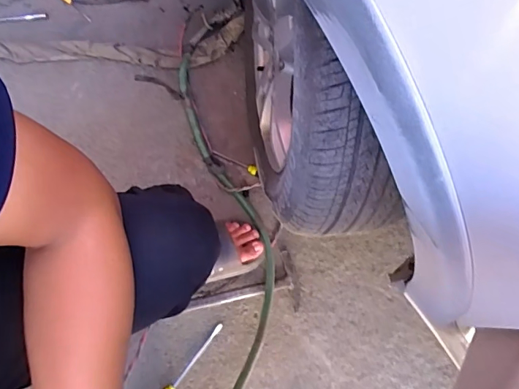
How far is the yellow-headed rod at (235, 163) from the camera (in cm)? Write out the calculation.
Edges: (211, 153), (257, 171)
True span ≈ 11.0 cm
Span in the image = √((257 - 211)² + (171 - 153)²) = 49 px
Focal length ≈ 450 px
Distance from the camera = focal length × true span / span in the image = 450 × 11.0 / 49 = 101.0 cm
